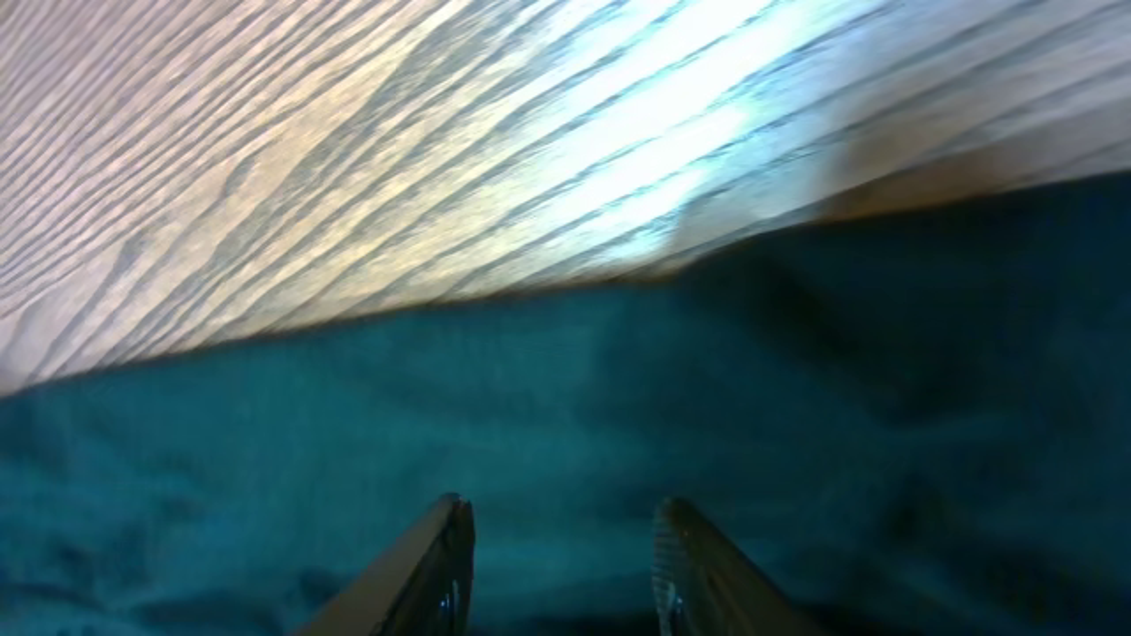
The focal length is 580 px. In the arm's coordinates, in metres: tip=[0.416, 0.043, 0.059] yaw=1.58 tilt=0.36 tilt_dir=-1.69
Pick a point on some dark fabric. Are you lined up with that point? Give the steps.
Dark fabric: pixel (861, 386)
Going straight down, the gripper lands at: (650, 358)
Gap right in the picture ≈ 0.051 m
Gap up in the picture ≈ 0.002 m
Picture right, in the arm's axes = (cos(yaw), sin(yaw)) = (cos(1.58), sin(1.58)) = (-0.009, 1.000)
Picture up, in the arm's axes = (-sin(yaw), cos(yaw)) = (-1.000, -0.009)
Move = gap right × picture right + gap up × picture up = 0.051 × (-0.009, 1.000) + 0.002 × (-1.000, -0.009) = (-0.002, 0.051) m
Goal = tip + move = (0.416, 0.043) + (-0.002, 0.051) = (0.414, 0.094) m
Length of the move = √((-0.002)² + 0.051²) = 0.051 m
Lined up (within 0.02 m)? 0.051 ≥ 0.02, so no
